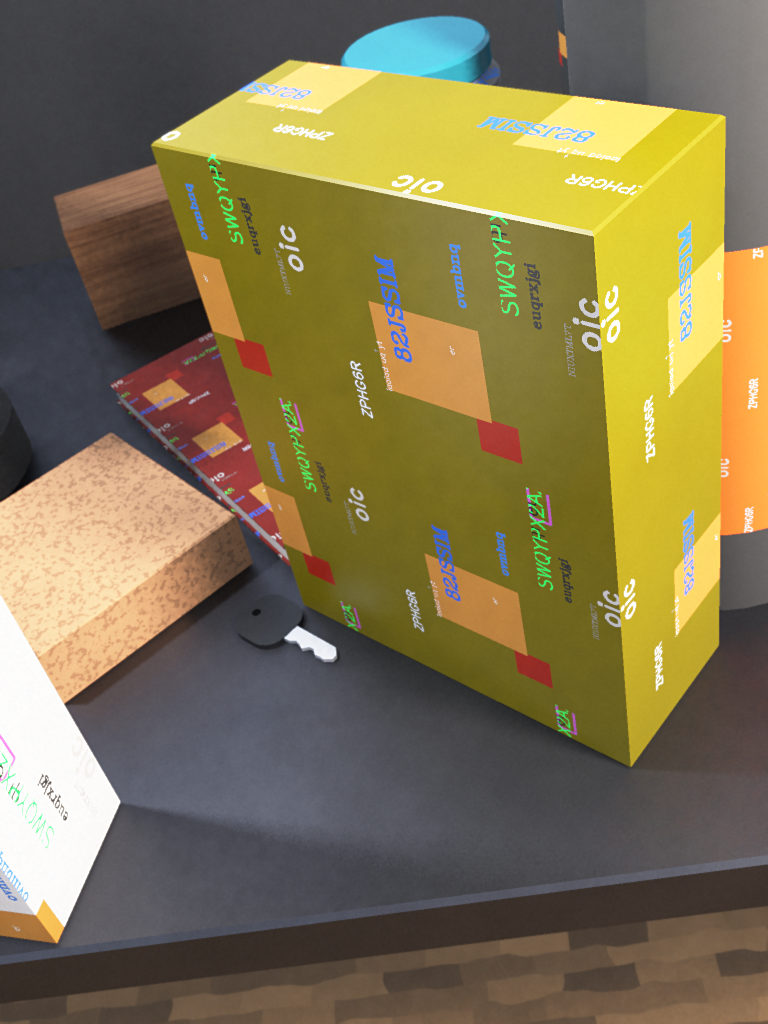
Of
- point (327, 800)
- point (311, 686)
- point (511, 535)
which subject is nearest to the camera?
point (511, 535)

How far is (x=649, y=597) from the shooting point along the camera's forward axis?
1.171 feet

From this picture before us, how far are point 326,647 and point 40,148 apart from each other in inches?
30.80

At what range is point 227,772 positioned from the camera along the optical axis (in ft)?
1.393

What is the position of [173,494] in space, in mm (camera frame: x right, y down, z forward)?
(-93, -8, 506)

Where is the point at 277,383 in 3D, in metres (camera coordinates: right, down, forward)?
(-0.036, -0.043, 0.386)

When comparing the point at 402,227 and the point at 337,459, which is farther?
the point at 337,459

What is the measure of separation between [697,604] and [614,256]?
16.2 cm

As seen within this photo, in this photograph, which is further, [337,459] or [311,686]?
[311,686]

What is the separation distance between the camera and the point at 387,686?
44.1 centimetres

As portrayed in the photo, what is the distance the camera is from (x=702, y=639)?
0.409 m

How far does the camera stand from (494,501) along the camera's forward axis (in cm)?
34.8

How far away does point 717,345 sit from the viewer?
1.100ft

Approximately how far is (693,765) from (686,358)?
14.8 centimetres

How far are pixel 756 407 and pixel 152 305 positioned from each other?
1.365 feet

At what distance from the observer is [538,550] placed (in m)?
0.350

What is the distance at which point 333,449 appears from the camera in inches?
15.33
